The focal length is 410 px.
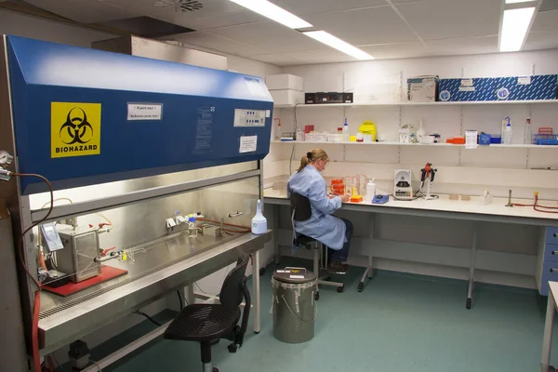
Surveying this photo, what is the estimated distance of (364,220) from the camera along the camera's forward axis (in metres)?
4.43

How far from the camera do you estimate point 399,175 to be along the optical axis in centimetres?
403

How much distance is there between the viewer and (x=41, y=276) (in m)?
1.70

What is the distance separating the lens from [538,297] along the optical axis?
365 centimetres

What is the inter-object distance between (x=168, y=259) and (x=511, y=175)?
10.4ft

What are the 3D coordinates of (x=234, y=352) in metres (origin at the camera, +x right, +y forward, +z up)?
(-0.27, 2.53, -1.01)

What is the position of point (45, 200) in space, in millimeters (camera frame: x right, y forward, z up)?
(-1053, 1864, -65)

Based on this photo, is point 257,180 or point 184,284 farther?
point 257,180

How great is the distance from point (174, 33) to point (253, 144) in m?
0.96

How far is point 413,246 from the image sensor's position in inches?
164

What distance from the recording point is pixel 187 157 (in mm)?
2107

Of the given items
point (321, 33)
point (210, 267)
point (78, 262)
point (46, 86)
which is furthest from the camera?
point (321, 33)

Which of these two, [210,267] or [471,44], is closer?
[210,267]

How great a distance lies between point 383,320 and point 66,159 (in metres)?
2.61

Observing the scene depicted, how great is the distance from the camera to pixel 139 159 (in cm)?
183

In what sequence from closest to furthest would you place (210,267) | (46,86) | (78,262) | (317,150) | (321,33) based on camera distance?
1. (46,86)
2. (78,262)
3. (210,267)
4. (321,33)
5. (317,150)

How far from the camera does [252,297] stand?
3.16 metres

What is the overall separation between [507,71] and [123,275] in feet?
11.8

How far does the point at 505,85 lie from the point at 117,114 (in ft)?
11.0

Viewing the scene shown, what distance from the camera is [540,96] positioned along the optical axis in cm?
351

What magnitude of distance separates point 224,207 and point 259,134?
60 centimetres

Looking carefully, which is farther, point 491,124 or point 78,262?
point 491,124

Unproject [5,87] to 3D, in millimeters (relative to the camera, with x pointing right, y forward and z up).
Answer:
(-925, 1398, 331)
